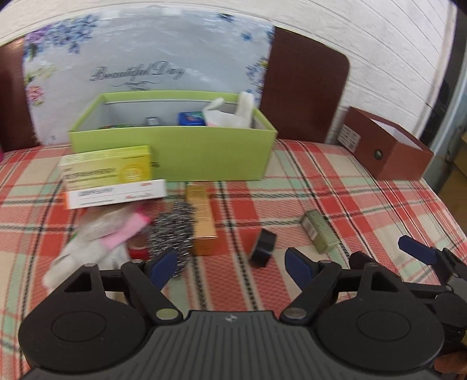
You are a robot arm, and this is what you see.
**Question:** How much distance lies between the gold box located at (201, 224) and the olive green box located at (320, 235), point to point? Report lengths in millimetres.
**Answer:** approx. 152 mm

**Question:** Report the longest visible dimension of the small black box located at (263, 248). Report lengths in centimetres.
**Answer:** approx. 4.2 cm

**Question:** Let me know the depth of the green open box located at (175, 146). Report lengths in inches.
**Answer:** approx. 10.5 in

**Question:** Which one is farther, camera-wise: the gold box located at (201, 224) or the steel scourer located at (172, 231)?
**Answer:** the gold box

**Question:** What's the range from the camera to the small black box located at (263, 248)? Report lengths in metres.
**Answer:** approx. 0.220 m

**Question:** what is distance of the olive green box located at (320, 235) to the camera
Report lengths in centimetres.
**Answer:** approx. 26.1 cm

